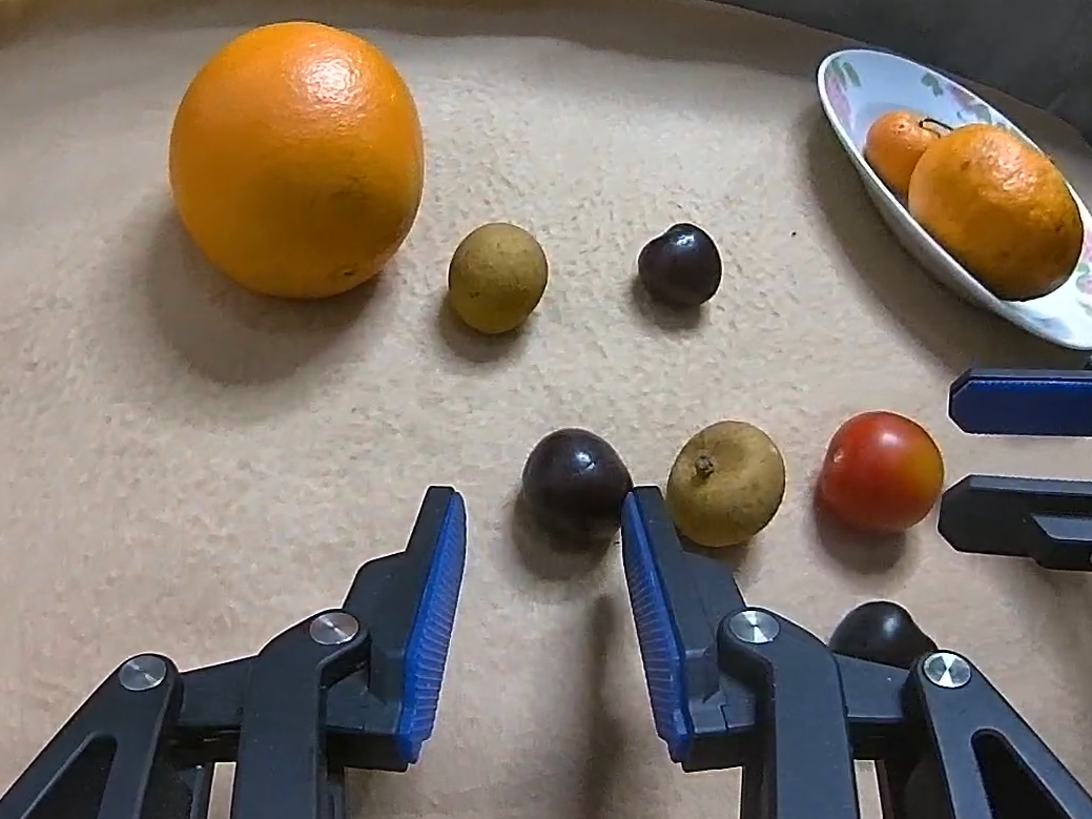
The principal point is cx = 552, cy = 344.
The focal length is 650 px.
Prompt: x, y, z in cm of the brown longan relative to the camera (x right, y down, z forward)?
Response: 3.7, 2.9, 12.7

Prompt: How is the dark plum positioned relative to the camera? Give its x, y, z in cm, where the axes are x right, y down, z forward.
Response: 0.6, 2.9, 12.5

